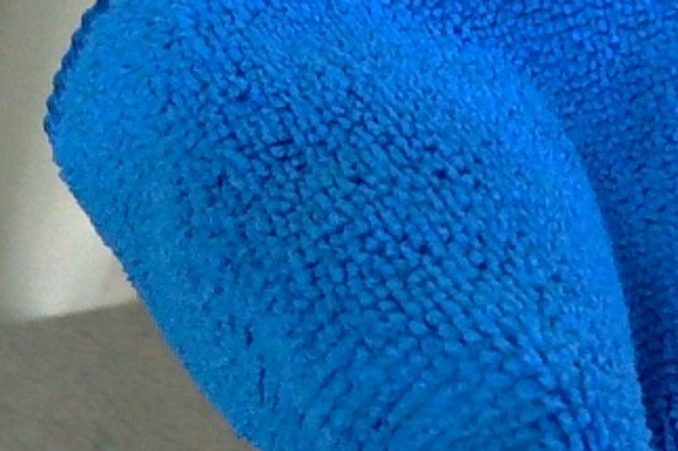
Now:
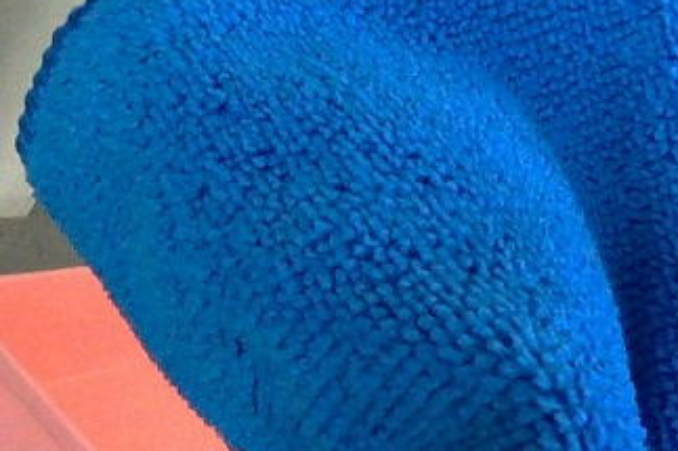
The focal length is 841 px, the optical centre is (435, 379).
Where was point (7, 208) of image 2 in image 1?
hidden
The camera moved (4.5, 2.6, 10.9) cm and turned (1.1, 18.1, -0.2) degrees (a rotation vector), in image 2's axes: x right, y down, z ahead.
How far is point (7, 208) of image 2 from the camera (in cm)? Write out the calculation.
Match in image 1: hidden, so can't triangulate
Depth ≈ 63.3 cm
